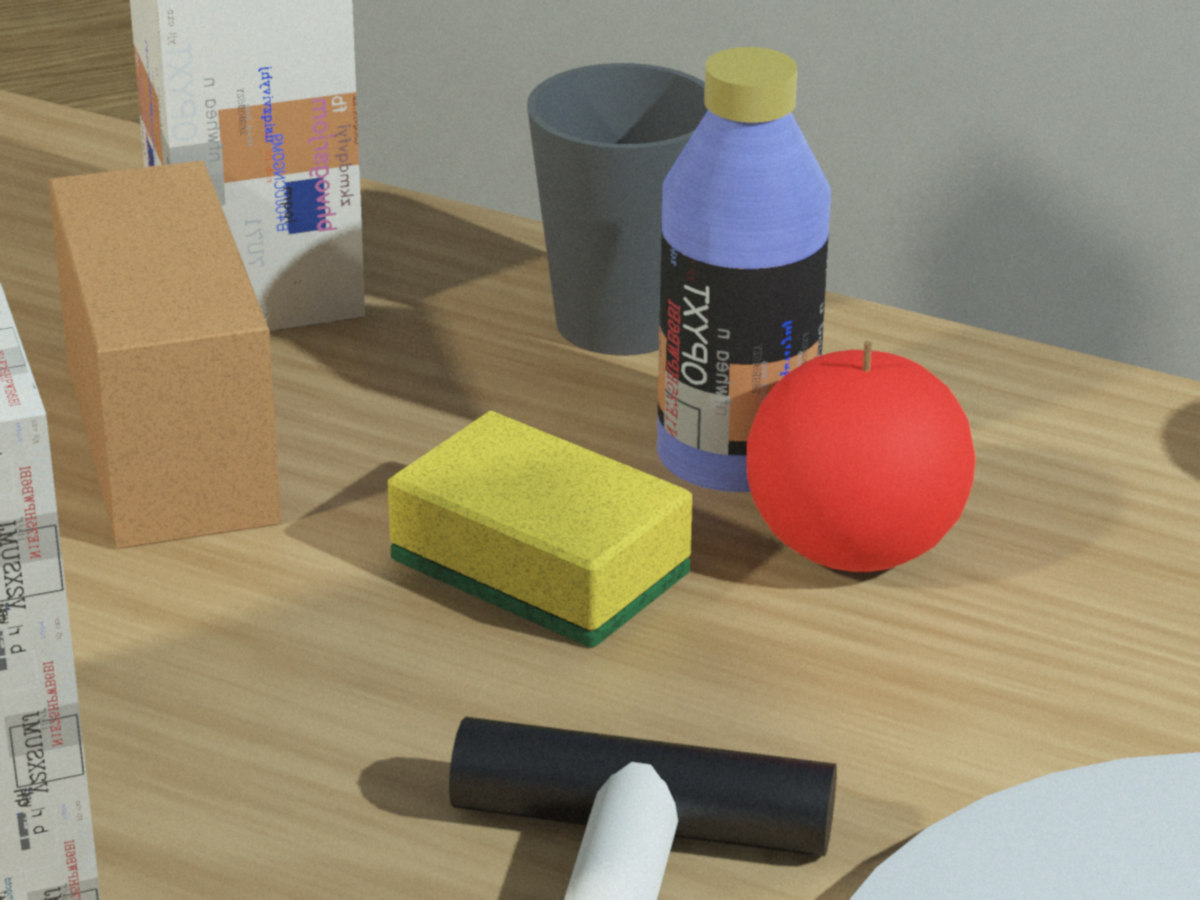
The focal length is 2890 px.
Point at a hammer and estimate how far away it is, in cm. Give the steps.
Position in the image: (639, 797)
Opposite edges: (450, 799), (827, 847)
Span in pixels = √((827 − 450)² + (847 − 799)²) = 380 px
Real span ≈ 11.0 cm
Distance from the camera = focal length × real span / span in pixels = 2890 × 11.0 / 380 = 83.7 cm
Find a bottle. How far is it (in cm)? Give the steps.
Position in the image: (737, 266)
Opposite edges: (737, 491), (750, 47)
Span in pixels = √((750 − 737)² + (491 − 47)²) = 444 px
Real span ≈ 15.4 cm
Distance from the camera = focal length × real span / span in pixels = 2890 × 15.4 / 444 = 100.2 cm
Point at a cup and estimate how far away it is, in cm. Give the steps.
Position in the image: (609, 194)
Opposite edges: (569, 341), (625, 63)
Span in pixels = √((625 − 569)² + (341 − 63)²) = 284 px
Real span ≈ 10.5 cm
Distance from the camera = focal length × real span / span in pixels = 2890 × 10.5 / 284 = 106.8 cm
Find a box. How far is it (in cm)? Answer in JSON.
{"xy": [166, 353], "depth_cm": 93.3}
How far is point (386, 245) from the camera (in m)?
1.148
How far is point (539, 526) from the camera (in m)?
0.921
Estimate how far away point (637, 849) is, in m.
0.802
